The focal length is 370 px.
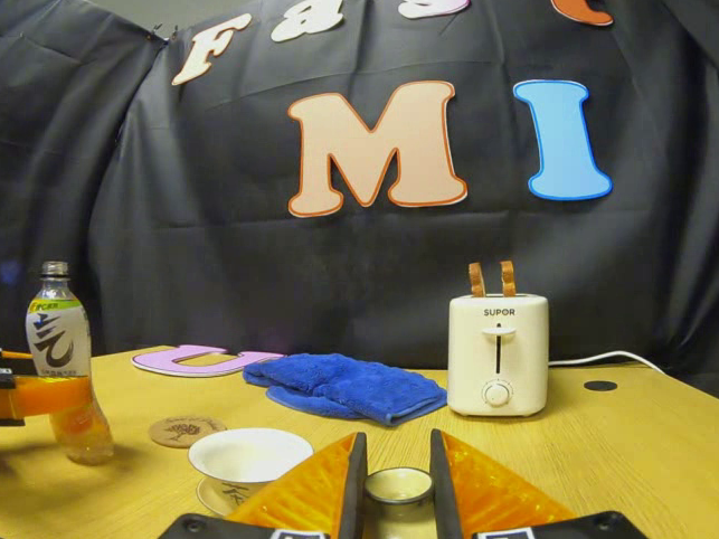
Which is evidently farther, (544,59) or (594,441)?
(544,59)

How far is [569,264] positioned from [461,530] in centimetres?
64.7

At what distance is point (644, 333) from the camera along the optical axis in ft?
1.722

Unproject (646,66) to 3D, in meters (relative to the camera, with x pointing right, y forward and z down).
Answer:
(0.630, 0.494, -0.546)

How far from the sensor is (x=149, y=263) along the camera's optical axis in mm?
951

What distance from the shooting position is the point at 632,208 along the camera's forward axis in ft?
1.751

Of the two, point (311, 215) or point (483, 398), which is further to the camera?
point (311, 215)

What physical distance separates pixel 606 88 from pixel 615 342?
615 mm

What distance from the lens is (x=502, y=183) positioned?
64.3 centimetres

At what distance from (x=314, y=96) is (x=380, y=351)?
688mm

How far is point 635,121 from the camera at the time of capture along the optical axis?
0.522 m

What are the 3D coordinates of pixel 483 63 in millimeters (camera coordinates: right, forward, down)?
(259, 644, -528)

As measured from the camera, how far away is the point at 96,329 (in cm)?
91.0

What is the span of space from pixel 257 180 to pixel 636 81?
0.942 metres

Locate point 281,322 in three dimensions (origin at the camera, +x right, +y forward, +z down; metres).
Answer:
(-0.193, 0.851, 0.145)

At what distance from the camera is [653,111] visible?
498 millimetres

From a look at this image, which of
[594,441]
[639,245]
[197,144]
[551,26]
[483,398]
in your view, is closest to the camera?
[594,441]

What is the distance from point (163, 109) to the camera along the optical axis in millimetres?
985

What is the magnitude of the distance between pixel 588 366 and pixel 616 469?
1.392 ft

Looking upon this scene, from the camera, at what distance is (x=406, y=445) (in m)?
0.354

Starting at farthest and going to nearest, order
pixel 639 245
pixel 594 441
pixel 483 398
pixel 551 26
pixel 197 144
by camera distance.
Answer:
pixel 197 144
pixel 551 26
pixel 639 245
pixel 483 398
pixel 594 441

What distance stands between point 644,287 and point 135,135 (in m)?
1.495

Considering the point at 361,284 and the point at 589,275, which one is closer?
the point at 589,275
